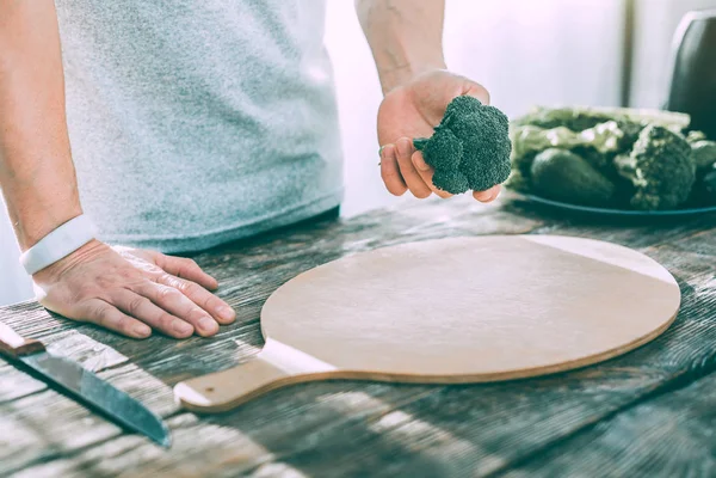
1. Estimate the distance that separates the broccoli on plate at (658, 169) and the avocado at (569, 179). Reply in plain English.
Around 0.3 ft.
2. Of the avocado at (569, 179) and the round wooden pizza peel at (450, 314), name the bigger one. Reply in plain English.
The round wooden pizza peel is larger.
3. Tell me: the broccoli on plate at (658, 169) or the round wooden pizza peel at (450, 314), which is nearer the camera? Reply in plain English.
The round wooden pizza peel is the nearer one.
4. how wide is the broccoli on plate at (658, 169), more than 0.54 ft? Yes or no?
no
